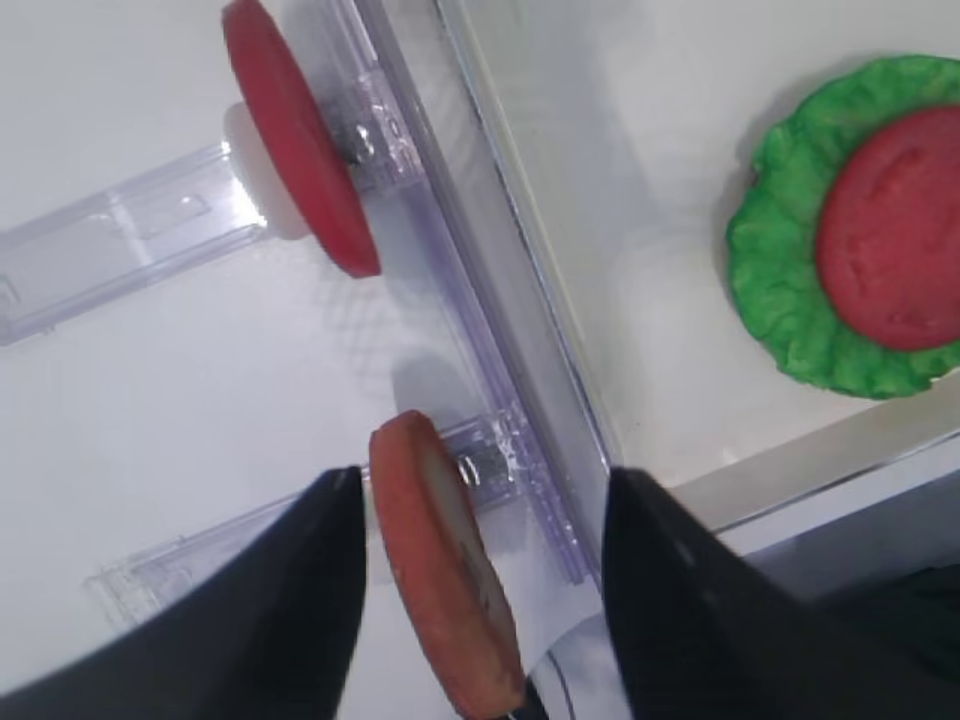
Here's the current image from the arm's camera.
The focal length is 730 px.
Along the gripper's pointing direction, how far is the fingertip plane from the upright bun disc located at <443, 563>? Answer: 0.056 meters.
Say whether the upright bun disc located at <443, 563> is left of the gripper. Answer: yep
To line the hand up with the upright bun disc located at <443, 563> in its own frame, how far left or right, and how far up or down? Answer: Left by 0.011 meters, down by 0.059 meters.
